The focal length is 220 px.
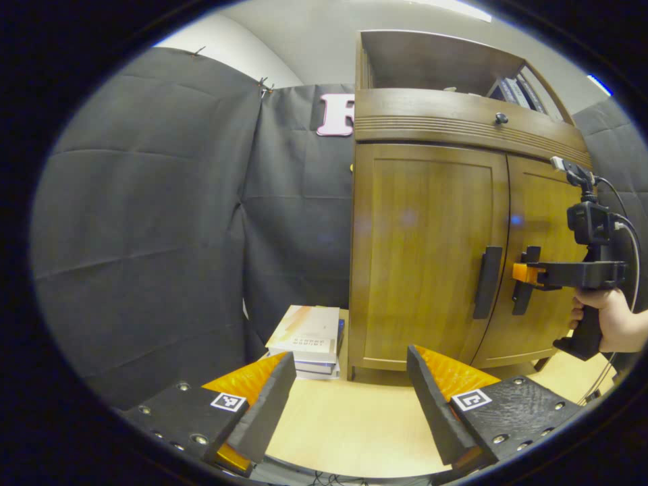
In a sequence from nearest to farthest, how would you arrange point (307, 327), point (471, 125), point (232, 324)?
1. point (471, 125)
2. point (307, 327)
3. point (232, 324)

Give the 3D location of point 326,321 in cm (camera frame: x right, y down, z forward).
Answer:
(0.2, 27.4, 62.3)

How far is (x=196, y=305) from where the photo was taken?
683 mm

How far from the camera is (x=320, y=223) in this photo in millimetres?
947

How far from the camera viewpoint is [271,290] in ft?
3.160

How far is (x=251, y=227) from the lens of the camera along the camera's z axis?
37.45 inches

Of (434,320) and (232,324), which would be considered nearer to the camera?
(434,320)

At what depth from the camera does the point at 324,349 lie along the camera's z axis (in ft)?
1.523

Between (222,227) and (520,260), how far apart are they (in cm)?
95.9

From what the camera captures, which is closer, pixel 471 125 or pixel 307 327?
pixel 471 125

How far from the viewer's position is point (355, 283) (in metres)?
0.397

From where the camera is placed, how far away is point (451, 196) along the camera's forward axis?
1.052ft

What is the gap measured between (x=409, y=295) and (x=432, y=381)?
0.992 feet

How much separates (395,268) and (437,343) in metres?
0.220

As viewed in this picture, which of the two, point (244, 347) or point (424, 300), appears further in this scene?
point (244, 347)

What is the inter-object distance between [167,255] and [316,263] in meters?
0.625

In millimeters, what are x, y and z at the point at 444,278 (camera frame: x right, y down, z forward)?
(218, 74, 344)

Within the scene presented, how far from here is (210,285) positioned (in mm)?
750

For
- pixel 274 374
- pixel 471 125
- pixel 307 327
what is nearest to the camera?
pixel 274 374

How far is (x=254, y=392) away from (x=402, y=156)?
0.407 metres

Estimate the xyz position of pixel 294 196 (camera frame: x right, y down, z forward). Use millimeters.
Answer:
(-136, -237, 951)

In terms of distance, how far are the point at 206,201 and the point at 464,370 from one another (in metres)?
0.910

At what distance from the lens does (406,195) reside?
0.346 metres
